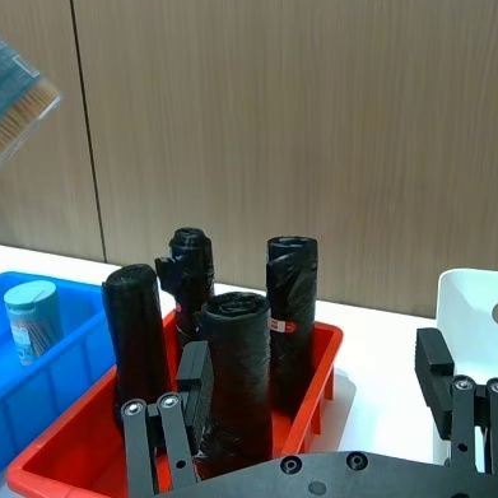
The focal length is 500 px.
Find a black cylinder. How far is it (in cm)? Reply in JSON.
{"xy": [292, 255], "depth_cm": 42.6}
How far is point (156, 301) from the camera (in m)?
0.384
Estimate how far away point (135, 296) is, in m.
0.368
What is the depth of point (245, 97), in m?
0.611
